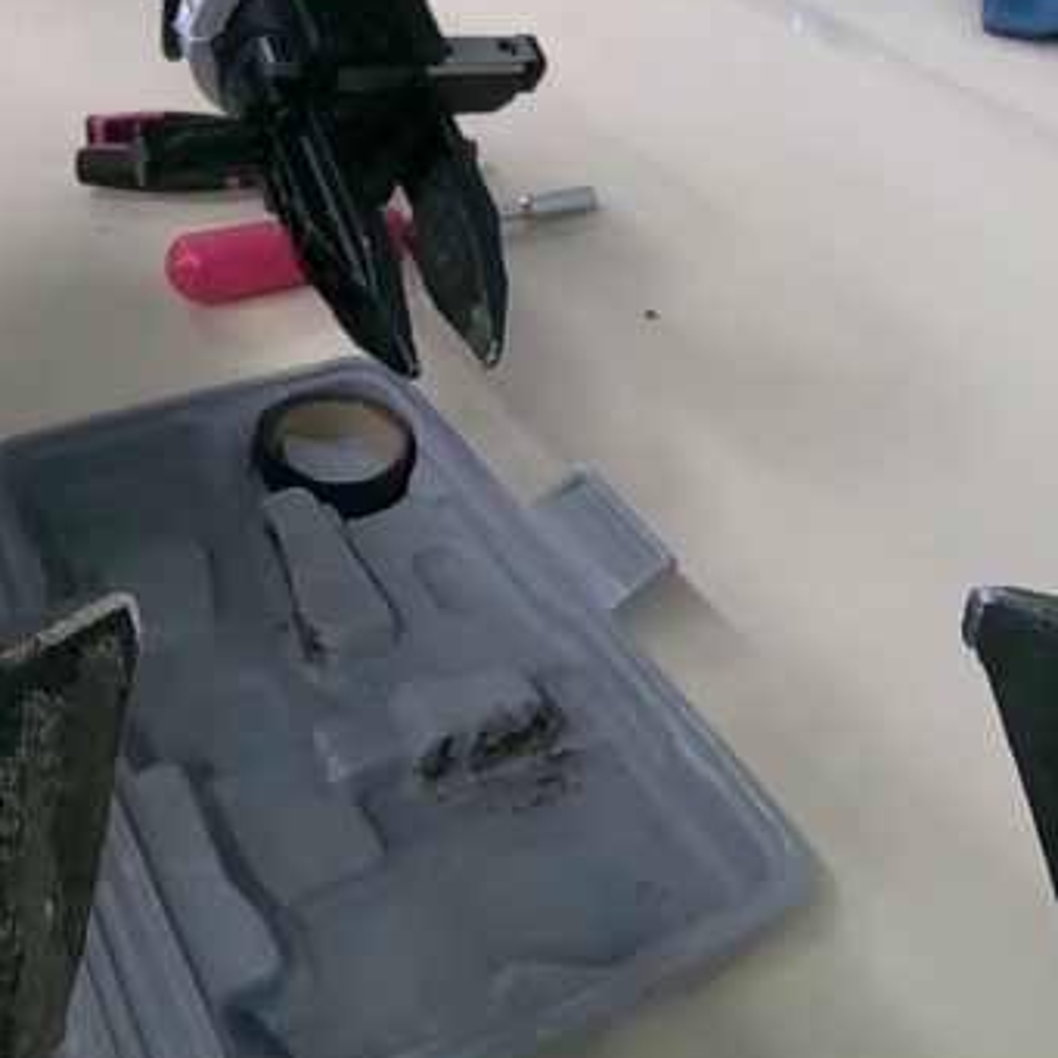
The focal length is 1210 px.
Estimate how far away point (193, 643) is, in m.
0.282
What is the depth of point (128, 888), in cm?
22.2
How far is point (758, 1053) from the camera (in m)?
0.217
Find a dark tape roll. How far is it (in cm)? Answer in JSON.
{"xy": [364, 420], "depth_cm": 33.7}
